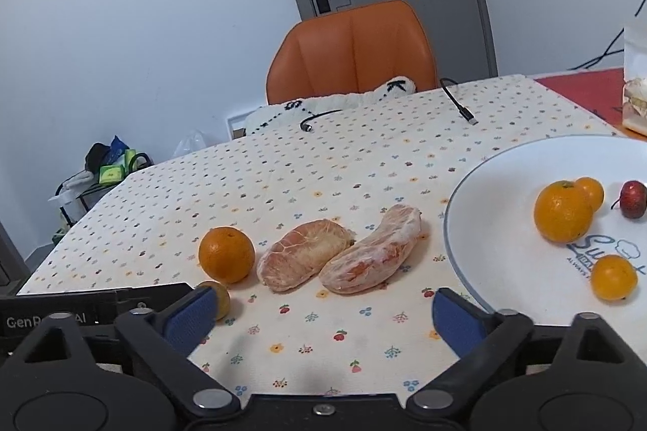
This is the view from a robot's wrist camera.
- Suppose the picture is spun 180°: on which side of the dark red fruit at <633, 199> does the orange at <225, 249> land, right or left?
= right
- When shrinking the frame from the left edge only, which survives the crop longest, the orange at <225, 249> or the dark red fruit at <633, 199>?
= the dark red fruit
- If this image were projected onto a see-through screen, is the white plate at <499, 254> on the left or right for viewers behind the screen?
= left
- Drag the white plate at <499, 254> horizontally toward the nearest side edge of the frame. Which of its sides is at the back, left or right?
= left
